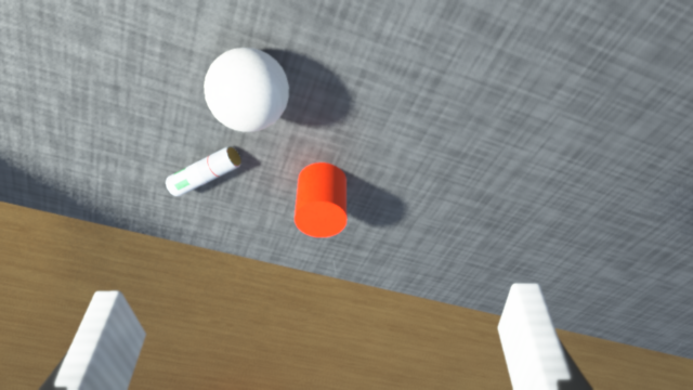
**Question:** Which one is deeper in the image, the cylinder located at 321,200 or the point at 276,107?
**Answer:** cylinder located at 321,200

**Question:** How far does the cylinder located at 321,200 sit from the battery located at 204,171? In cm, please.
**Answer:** 7.7

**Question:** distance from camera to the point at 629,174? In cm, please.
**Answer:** 32.4

